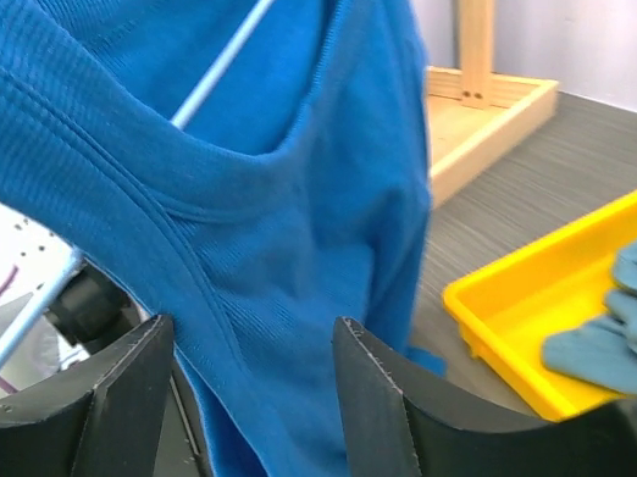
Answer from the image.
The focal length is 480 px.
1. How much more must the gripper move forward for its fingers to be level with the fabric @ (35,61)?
0.8 inches
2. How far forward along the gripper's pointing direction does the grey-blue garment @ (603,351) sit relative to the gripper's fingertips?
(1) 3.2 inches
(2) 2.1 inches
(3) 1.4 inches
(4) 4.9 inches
(4) 4.9 inches
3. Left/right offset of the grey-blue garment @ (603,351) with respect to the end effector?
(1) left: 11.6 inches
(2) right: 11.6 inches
(2) right: 11.6 inches
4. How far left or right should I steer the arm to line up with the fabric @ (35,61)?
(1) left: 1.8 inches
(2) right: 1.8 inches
(1) left: 1.8 inches
